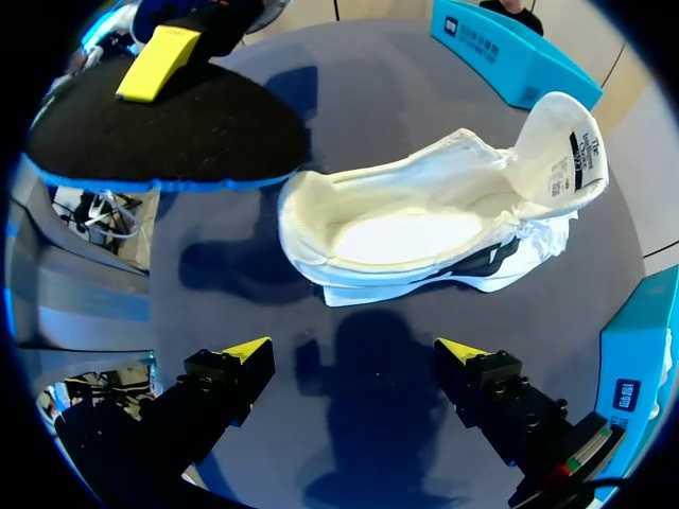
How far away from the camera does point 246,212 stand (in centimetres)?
23.6

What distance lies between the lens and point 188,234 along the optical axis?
239 millimetres

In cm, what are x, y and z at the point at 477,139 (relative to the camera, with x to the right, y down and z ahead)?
(7.4, -7.3, 10.4)

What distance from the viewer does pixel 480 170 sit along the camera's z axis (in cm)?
13.3

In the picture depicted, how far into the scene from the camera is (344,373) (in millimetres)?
189

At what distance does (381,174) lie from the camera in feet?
0.44

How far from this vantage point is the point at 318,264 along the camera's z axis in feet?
0.38

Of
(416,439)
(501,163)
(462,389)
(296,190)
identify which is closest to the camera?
(462,389)

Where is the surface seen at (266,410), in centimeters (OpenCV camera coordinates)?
(-9.1, 15.8, 18.3)

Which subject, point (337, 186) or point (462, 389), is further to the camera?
point (337, 186)

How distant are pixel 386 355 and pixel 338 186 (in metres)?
0.15

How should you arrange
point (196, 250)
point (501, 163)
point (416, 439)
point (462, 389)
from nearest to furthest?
point (462, 389) < point (501, 163) < point (416, 439) < point (196, 250)

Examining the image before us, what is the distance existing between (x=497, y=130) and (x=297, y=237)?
0.33 metres

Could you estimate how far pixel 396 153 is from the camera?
0.24 meters

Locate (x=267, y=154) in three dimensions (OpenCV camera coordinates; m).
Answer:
(-0.034, -0.042, 0.075)

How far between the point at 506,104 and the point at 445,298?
375 millimetres

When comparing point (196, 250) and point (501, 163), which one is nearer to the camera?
point (501, 163)

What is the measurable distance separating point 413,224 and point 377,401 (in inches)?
6.53

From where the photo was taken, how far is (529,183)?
0.375ft

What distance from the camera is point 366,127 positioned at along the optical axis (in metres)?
0.25

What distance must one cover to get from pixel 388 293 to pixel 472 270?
74 mm

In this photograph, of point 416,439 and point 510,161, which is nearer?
point 510,161
